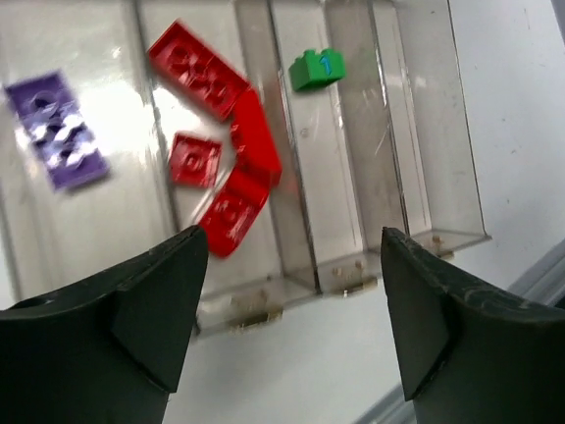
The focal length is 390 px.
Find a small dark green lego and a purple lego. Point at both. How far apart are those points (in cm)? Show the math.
Small dark green lego: at (312, 71), depth ≈ 28.3 cm
Purple lego: at (44, 104), depth ≈ 22.0 cm
Gap across the image ≈ 16.0 cm
Depth gap = 28.3 − 22.0 = 6.3 cm
Straight-line distance = √(gap across the image² + depth gap²) = √(16.0² + 6.3²) = 17.2 cm
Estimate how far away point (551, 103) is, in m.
0.46
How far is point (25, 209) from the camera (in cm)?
23.4
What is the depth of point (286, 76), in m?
0.31
